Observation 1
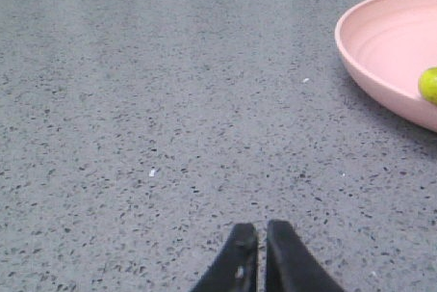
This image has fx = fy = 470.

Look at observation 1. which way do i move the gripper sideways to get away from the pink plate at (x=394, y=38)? left
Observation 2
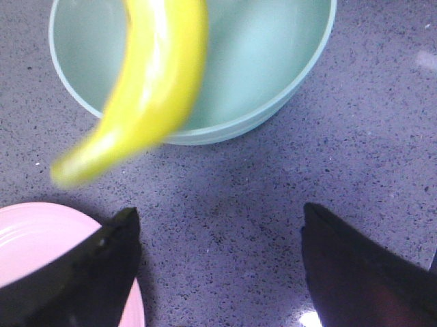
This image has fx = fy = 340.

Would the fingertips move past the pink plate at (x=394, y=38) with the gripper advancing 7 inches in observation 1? no
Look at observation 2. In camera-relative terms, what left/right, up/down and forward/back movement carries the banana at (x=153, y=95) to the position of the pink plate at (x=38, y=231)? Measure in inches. 4.5 inches left, 3.6 inches down and 4.7 inches forward
